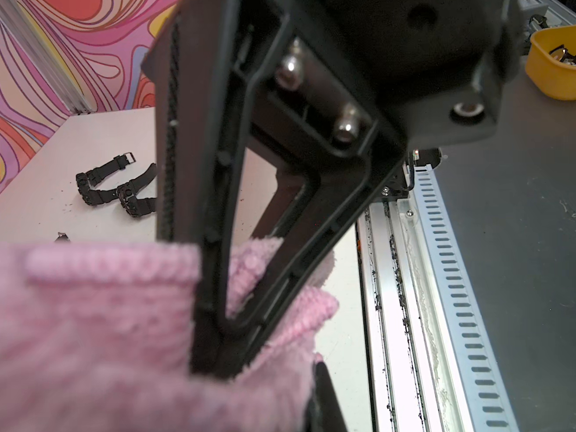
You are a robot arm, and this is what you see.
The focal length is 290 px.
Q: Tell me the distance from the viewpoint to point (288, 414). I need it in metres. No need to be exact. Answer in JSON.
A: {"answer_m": 0.07}
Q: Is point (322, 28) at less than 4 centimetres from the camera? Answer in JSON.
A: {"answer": false}
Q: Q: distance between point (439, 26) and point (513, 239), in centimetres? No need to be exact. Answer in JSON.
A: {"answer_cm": 41}
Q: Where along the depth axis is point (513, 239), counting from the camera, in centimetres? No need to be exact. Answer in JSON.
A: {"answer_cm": 37}
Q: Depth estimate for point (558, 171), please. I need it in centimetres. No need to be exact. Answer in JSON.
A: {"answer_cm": 42}
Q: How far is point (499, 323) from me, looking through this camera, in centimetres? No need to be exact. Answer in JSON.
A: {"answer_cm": 31}
